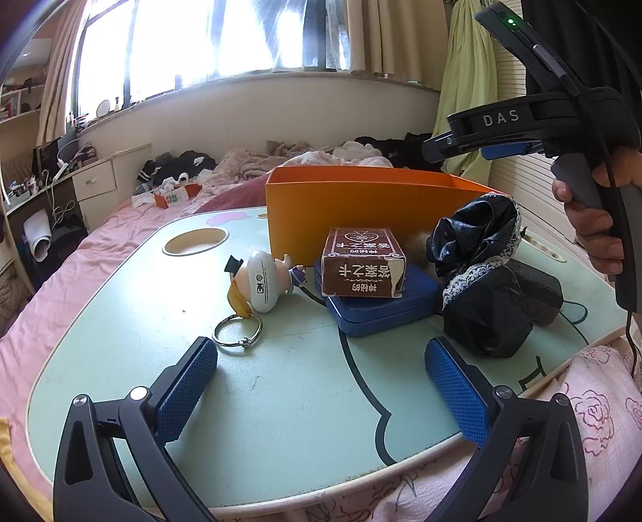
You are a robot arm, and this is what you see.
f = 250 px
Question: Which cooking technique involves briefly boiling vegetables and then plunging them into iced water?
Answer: Blanching

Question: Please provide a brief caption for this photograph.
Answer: Small items on a bed table

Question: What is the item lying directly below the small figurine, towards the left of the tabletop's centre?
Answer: A metal key ring

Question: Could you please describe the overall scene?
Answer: A pale green folding table holding several small items stands on a bed with pink bedding. Black gripper fingers with blue pads extend from the bottom edge, while a hand holds another black device on the right. A bright window with curtains and a cluttered desk area are visible in the background.

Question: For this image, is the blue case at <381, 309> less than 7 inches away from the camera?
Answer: yes

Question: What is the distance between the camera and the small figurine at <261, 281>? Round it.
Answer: 5 inches

